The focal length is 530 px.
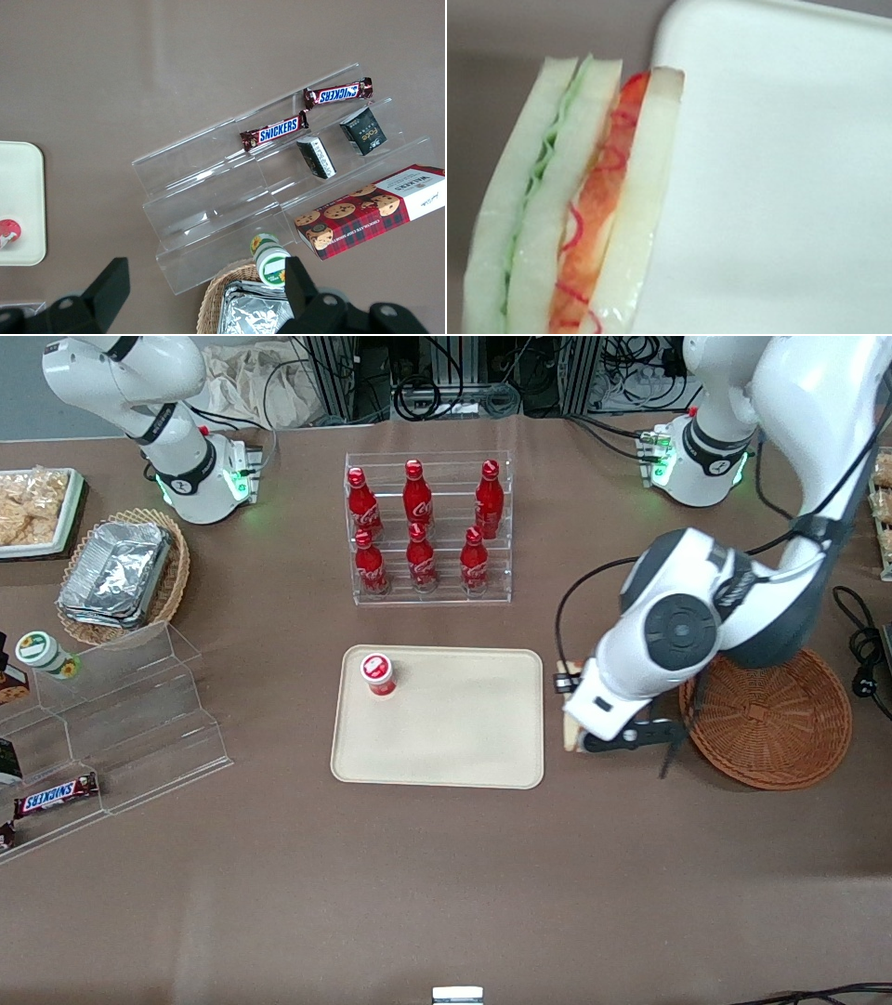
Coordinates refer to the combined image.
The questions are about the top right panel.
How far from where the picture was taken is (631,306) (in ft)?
0.402

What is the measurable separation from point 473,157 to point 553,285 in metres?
0.239

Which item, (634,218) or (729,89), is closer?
(634,218)

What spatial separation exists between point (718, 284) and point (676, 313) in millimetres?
38

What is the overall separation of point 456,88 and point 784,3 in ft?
0.672

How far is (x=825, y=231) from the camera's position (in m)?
0.382

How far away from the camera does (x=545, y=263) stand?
0.120 metres

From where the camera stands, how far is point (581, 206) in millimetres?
130

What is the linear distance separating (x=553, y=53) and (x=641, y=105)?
0.593ft

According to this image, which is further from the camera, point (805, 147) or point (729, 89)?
point (805, 147)

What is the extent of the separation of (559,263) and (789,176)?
0.265 m

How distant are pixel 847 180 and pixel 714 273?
111 millimetres

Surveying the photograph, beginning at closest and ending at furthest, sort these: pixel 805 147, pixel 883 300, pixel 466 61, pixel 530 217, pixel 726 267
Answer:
pixel 530 217 < pixel 466 61 < pixel 805 147 < pixel 726 267 < pixel 883 300

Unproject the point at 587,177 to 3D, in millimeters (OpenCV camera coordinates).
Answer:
(-21, 3, 135)

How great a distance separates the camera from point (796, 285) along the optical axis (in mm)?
394

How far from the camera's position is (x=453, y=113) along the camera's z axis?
1.052 feet

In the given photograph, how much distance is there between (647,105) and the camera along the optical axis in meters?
0.157

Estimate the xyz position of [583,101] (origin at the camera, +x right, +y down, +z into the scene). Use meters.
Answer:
(-0.025, -0.019, 0.152)

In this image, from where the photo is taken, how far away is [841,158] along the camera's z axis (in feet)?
1.195

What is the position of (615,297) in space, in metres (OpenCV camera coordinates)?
(-0.013, 0.030, 0.121)

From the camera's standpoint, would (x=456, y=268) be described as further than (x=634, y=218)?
Yes

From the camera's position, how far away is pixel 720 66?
0.330m

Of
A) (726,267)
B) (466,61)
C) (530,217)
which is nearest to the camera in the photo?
(530,217)
